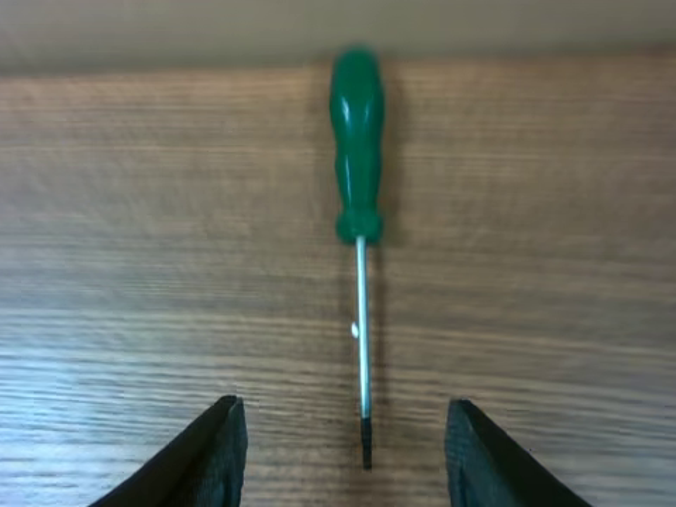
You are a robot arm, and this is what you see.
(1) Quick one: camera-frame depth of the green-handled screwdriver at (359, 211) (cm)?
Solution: Close to 14.5 cm.
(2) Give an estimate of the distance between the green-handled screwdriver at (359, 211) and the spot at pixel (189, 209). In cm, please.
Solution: ~6.1 cm
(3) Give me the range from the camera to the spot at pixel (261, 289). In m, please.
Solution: It's roughly 0.148 m from the lens.
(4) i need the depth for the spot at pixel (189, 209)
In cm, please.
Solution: About 16.1 cm.
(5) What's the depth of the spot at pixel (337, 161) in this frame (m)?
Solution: 0.154 m.
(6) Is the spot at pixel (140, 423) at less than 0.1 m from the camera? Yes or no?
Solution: no
